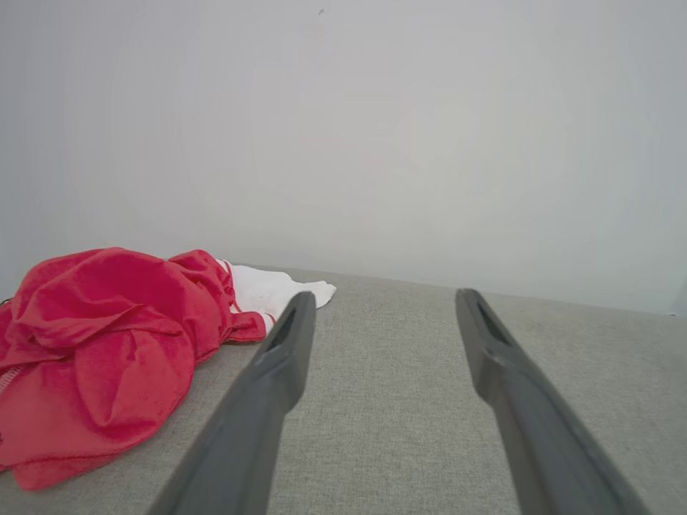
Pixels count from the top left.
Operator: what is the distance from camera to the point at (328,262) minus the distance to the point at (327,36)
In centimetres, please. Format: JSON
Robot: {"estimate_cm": 15.0}
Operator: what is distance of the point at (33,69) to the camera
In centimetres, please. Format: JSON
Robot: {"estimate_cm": 54.4}
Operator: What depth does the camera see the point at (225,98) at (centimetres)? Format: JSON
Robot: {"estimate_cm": 54.0}
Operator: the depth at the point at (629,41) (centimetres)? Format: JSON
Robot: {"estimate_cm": 47.5}
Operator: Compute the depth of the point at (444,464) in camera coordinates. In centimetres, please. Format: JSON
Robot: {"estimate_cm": 23.5}
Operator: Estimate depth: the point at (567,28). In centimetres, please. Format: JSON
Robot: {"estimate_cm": 47.5}
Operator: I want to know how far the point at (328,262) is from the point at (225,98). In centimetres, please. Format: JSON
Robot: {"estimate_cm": 30.9}
